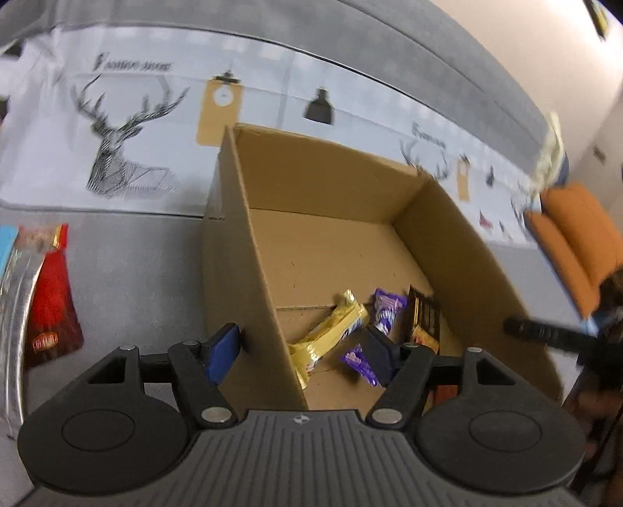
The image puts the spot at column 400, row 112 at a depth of 0.52 metres.
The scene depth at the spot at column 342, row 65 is 0.43 metres.
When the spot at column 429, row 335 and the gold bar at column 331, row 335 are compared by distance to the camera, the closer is the gold bar at column 331, row 335.
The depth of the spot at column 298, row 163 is 0.28 metres.
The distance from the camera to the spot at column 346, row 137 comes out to 0.48 metres.
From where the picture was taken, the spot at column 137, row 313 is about 0.22 metres away.
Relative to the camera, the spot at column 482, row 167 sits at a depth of 0.70 metres.
